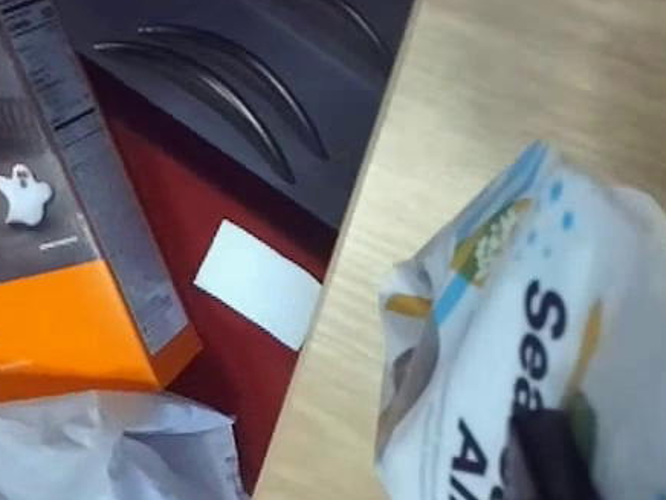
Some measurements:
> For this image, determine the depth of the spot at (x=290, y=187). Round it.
66 cm
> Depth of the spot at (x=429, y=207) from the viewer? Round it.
35 cm
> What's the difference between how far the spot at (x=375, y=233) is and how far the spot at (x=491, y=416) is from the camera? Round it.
19 cm
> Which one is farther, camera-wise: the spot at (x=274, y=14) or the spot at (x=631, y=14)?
the spot at (x=274, y=14)
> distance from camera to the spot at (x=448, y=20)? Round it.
33 cm
